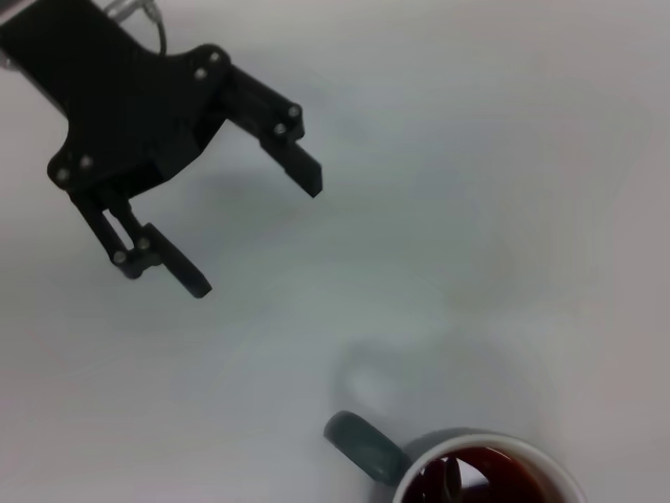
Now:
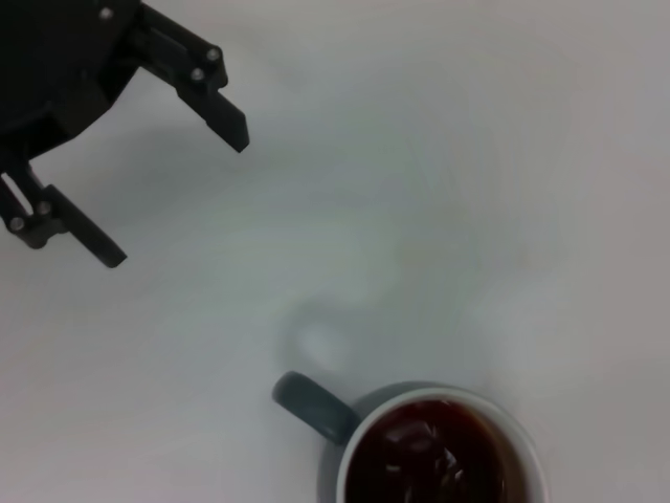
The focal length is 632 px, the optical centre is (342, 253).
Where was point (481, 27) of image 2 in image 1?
[542, 90]
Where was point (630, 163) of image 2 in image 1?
out of view
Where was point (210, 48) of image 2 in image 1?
[292, 106]
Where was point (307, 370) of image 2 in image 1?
[358, 410]
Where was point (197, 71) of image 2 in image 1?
[280, 126]
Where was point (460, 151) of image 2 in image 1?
[517, 207]
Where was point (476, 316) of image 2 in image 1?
[528, 369]
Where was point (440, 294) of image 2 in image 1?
[492, 345]
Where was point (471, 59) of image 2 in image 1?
[532, 119]
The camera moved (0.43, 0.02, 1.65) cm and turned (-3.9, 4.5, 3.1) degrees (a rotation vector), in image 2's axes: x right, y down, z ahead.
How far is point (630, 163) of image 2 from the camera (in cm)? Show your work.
In image 1: out of view, so can't triangulate
Depth by eye ≈ 36.4 cm
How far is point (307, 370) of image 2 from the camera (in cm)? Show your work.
In image 1: (358, 410)
Lens distortion: small
With the camera's turn undone = (358, 410) rotated by (3.9, -4.5, -3.1) degrees = (316, 365)
Parallax in x = 316 − 307 = 9 px, too small to triangulate
Depth by eye ≈ 32.4 cm
